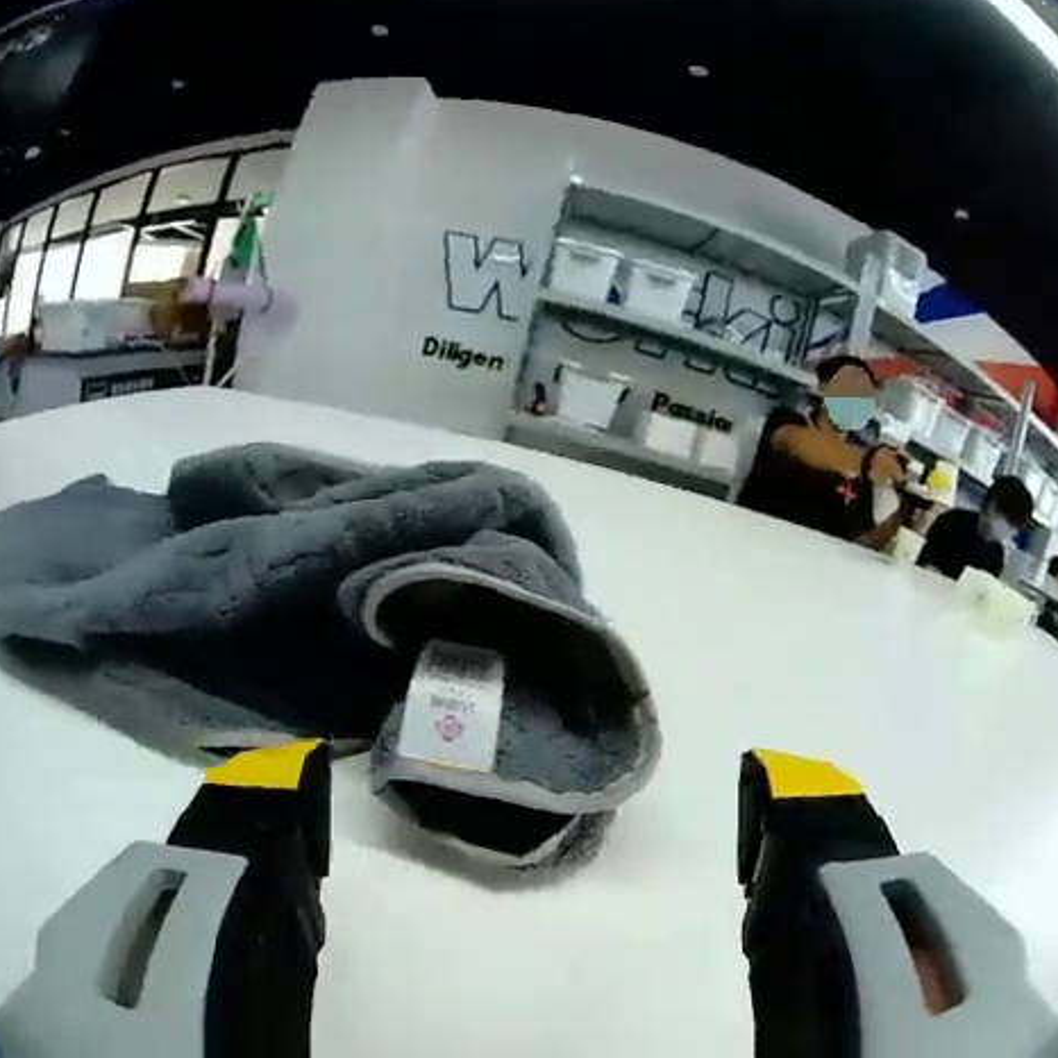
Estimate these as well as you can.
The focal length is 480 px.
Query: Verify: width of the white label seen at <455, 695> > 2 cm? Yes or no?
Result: yes
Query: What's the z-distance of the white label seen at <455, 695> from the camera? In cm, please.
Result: It's about 15.5 cm away.
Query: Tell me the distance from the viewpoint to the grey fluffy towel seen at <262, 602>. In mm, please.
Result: Its depth is about 171 mm.
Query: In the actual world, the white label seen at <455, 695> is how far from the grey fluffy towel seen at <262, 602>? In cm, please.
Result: Roughly 8.7 cm in a straight line.
